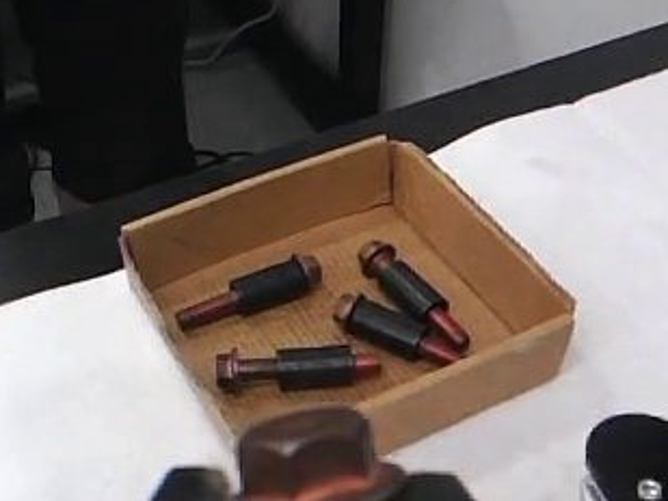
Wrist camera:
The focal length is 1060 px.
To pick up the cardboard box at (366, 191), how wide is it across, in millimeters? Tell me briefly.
Side to side, the width of the cardboard box at (366, 191) is about 165 mm.
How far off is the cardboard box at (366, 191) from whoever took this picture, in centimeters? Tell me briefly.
The cardboard box at (366, 191) appears at a camera distance of 56.8 cm.
